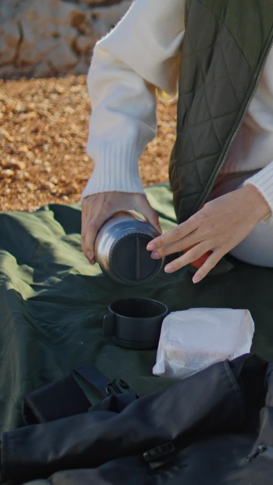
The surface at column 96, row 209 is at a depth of 127.4cm.
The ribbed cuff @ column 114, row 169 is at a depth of 130.9cm.
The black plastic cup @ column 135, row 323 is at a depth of 119.5cm.
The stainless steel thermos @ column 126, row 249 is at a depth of 121.0cm.
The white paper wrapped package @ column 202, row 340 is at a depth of 113.3cm.
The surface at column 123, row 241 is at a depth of 120.4cm.
